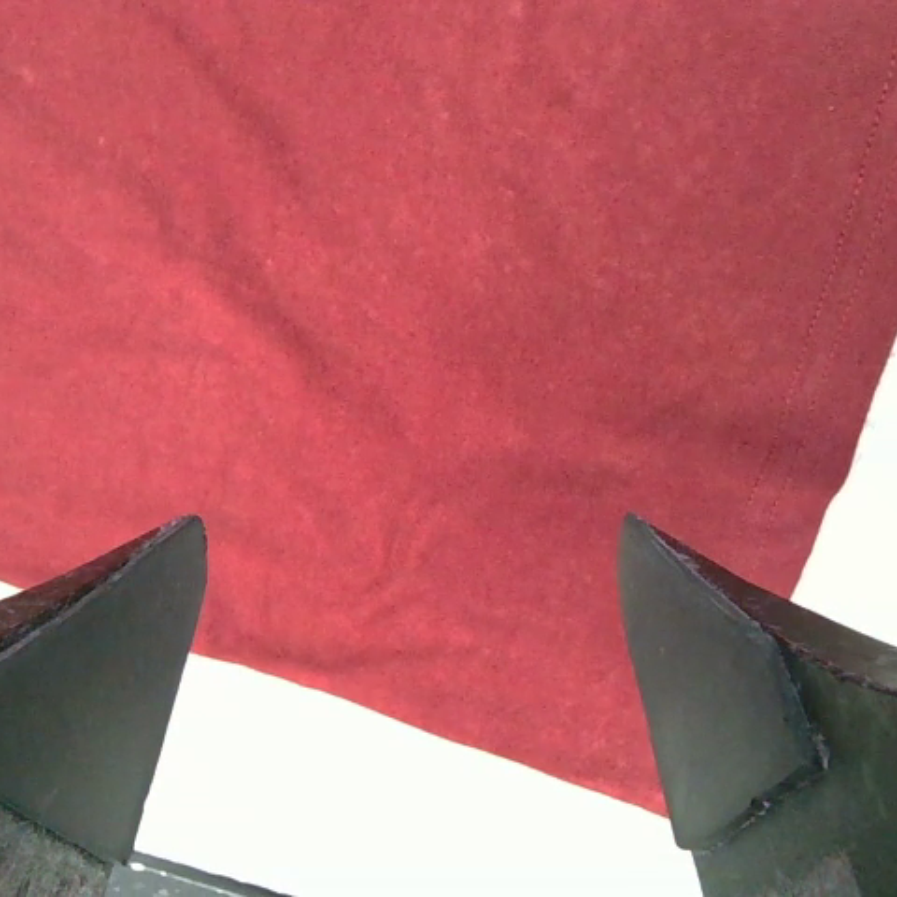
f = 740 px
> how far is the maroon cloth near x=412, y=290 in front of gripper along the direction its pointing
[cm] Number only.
9.8
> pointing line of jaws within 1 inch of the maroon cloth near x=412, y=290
yes
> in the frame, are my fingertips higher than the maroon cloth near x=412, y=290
no
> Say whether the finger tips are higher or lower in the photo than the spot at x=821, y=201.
lower
